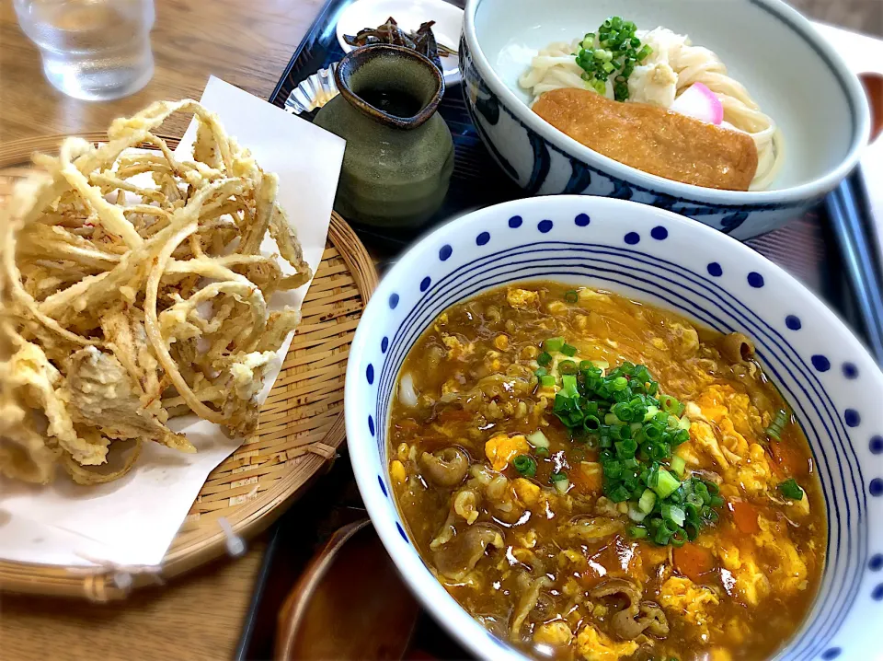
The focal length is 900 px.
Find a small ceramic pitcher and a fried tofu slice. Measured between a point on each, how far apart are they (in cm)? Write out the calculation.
Small ceramic pitcher: at (389, 136), depth: about 41.7 cm
Fried tofu slice: at (653, 138), depth: about 44.5 cm
Difference in the image plane: about 13.0 cm
Depth difference = 44.5 - 41.7 = 2.8 cm
Straight-line distance = sqrt(difference in the image plane^2 + depth difference^2) = sqrt(13.0^2 + 2.8^2) = 13.3 cm
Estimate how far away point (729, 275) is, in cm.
36.3
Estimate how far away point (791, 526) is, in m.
0.344
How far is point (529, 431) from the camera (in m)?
0.349
